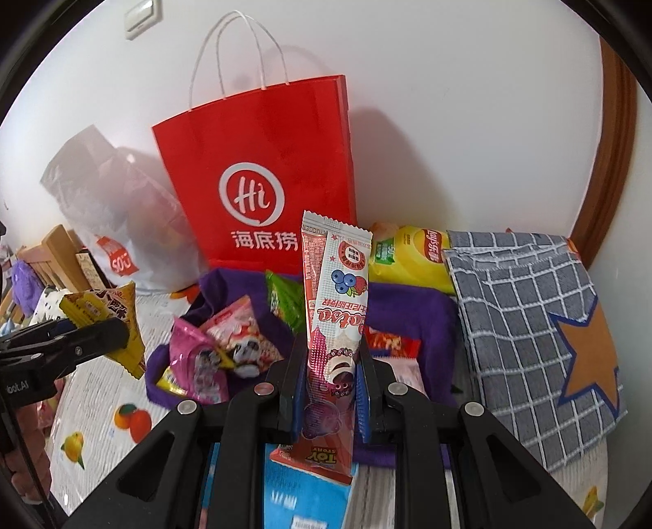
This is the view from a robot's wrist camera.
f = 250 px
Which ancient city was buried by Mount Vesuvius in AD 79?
The Roman city of Pompeii was buried by the eruption.
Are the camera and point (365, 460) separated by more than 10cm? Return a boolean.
True
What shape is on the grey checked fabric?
A brown star edged in blue
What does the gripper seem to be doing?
It seems to be picking up or holding a tall, narrow snack packet among other snacks.
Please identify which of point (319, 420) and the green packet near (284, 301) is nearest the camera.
point (319, 420)
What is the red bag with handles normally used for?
Carrying shopping
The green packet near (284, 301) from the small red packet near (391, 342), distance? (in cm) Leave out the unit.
13.0
